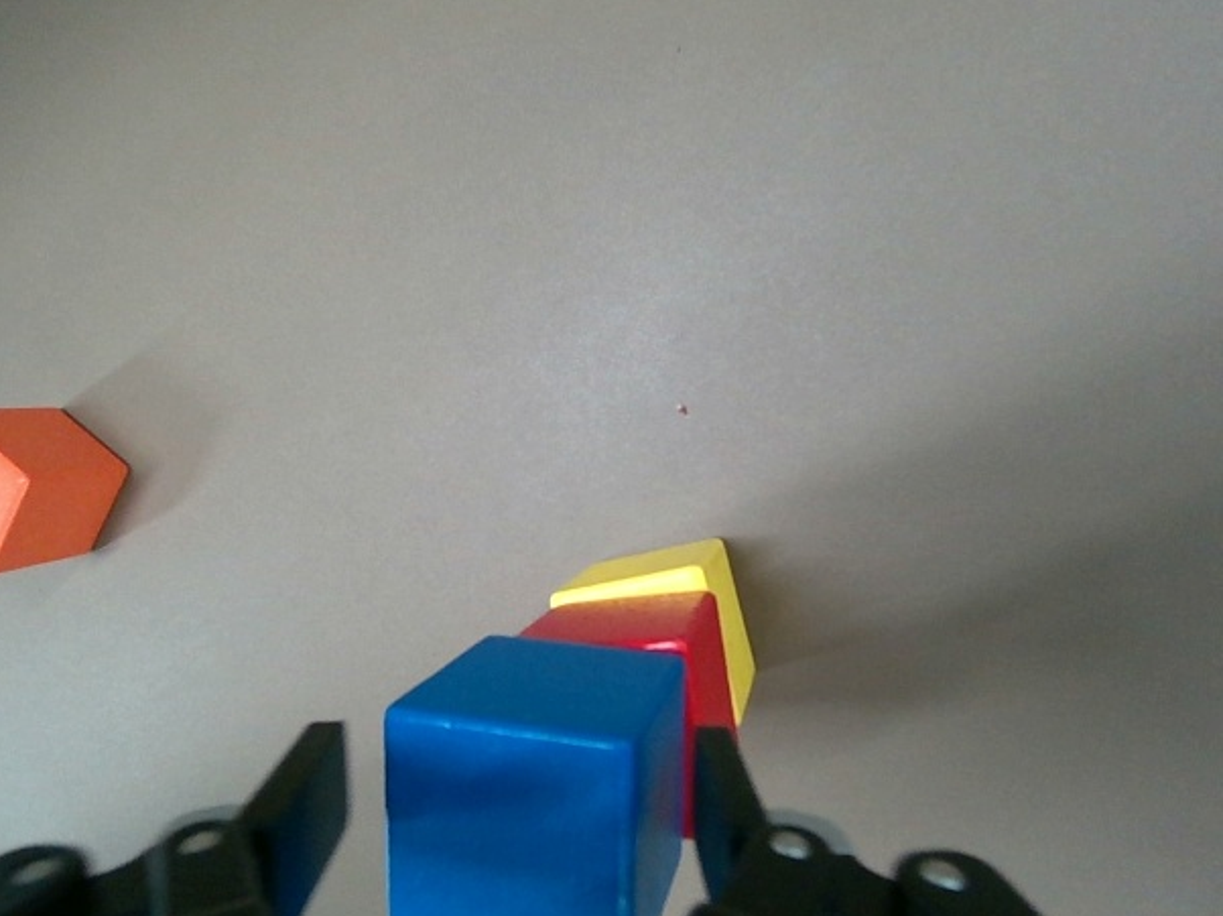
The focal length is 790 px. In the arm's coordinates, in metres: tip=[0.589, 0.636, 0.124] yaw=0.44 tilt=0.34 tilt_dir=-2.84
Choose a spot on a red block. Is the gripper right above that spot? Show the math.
Red block: at (657, 624)
Where the gripper would land: (526, 762)
Offset right in the image ≈ 0.019 m
Offset up in the image ≈ 0.022 m
Image right, in the arm's axes = (cos(yaw), sin(yaw)) = (cos(0.44), sin(0.44)) = (0.905, 0.426)
Image up, in the arm's axes = (-sin(yaw), cos(yaw)) = (-0.426, 0.905)
Move = offset right × image right + offset up × image up = 0.019 × (0.905, 0.426) + 0.022 × (-0.426, 0.905) = (0.008, 0.028) m
Target = tip + move = (0.589, 0.636) + (0.008, 0.028) = (0.597, 0.664) m
Distance to move = √(0.008² + 0.028²) = 0.029 m
Lined up (within 0.02 m)? 0.029 ≥ 0.02, so no
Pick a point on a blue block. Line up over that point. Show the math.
Blue block: at (535, 756)
Where the gripper would land: (526, 762)
Offset right in the image ≈ 0.014 m
Offset up in the image ≈ 0.016 m
Image right, in the arm's axes = (cos(yaw), sin(yaw)) = (cos(0.44), sin(0.44)) = (0.905, 0.426)
Image up, in the arm's axes = (-sin(yaw), cos(yaw)) = (-0.426, 0.905)
Move = offset right × image right + offset up × image up = 0.014 × (0.905, 0.426) + 0.016 × (-0.426, 0.905) = (0.006, 0.020) m
Target = tip + move = (0.589, 0.636) + (0.006, 0.020) = (0.595, 0.656) m
Distance to move = √(0.006² + 0.020²) = 0.021 m
Lined up before the move (within 0.02 m)? 0.021 ≥ 0.02, so no
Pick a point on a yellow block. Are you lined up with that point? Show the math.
Yellow block: at (697, 565)
Where the gripper would land: (526, 762)
Offset right in the image ≈ 0.021 m
Offset up in the image ≈ 0.029 m
Image right, in the arm's axes = (cos(yaw), sin(yaw)) = (cos(0.44), sin(0.44)) = (0.905, 0.426)
Image up, in the arm's axes = (-sin(yaw), cos(yaw)) = (-0.426, 0.905)
Move = offset right × image right + offset up × image up = 0.021 × (0.905, 0.426) + 0.029 × (-0.426, 0.905) = (0.007, 0.035) m
Target = tip + move = (0.589, 0.636) + (0.007, 0.035) = (0.596, 0.671) m
Distance to move = √(0.007² + 0.035²) = 0.036 m
Lined up (within 0.02 m)? 0.036 ≥ 0.02, so no
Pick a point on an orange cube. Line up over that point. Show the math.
Orange cube: at (19, 482)
Where the gripper would land: (526, 762)
Offset right in the image ≈ -0.232 m
Offset up in the image ≈ 0.050 m
Image right, in the arm's axes = (cos(yaw), sin(yaw)) = (cos(0.44), sin(0.44)) = (0.905, 0.426)
Image up, in the arm's axes = (-sin(yaw), cos(yaw)) = (-0.426, 0.905)
Move = offset right × image right + offset up × image up = -0.232 × (0.905, 0.426) + 0.050 × (-0.426, 0.905) = (-0.231, -0.054) m
Target = tip + move = (0.589, 0.636) + (-0.231, -0.054) = (0.358, 0.582) m
Distance to move = √((-0.231)² + (-0.054)²) = 0.237 m
Lined up before the move (within 0.02 m)? 0.237 ≥ 0.02, so no
